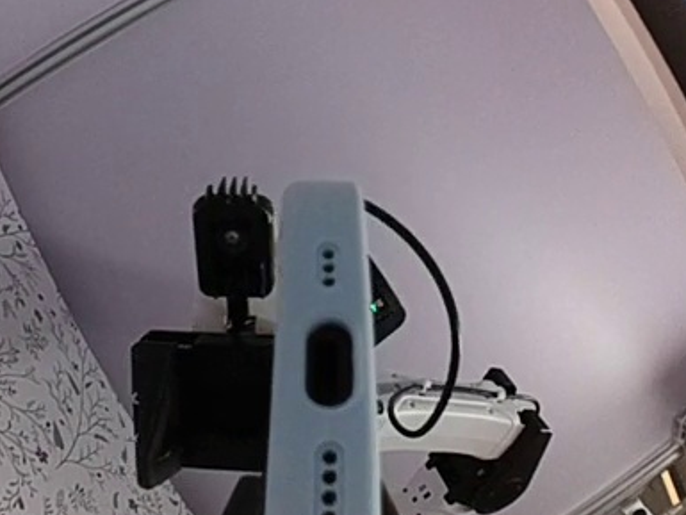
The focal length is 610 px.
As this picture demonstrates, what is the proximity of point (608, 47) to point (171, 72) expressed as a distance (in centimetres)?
68.9

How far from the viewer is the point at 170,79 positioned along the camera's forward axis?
2.682ft

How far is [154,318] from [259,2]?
0.480 m

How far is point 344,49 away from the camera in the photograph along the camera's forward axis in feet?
2.765

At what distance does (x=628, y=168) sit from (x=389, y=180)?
0.392 metres

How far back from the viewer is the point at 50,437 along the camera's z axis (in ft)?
1.786

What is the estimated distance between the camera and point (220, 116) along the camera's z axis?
826 millimetres

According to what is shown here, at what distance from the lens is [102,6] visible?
2.504 ft

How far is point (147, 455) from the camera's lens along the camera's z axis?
0.802 feet

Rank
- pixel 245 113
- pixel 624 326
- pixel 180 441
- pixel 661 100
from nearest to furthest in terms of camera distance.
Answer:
pixel 180 441 → pixel 245 113 → pixel 624 326 → pixel 661 100

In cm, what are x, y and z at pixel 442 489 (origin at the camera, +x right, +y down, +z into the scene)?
(10.1, 23.4, 58.0)

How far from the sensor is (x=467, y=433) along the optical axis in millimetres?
495

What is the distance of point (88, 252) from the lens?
80.8 centimetres

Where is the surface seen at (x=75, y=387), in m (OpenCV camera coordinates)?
(-0.311, 0.159, 0.660)

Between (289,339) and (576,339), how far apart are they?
896mm

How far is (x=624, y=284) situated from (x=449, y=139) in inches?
14.24

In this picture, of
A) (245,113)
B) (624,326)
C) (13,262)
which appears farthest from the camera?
(624,326)

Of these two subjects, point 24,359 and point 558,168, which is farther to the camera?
point 558,168

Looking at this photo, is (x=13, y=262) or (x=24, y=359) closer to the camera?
(x=24, y=359)

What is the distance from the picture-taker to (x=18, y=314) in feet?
2.011

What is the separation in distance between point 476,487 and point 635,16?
7.925ft

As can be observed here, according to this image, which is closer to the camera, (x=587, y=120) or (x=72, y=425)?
(x=72, y=425)

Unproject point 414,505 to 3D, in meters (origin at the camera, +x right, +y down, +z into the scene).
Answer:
(0.074, 0.254, 0.588)
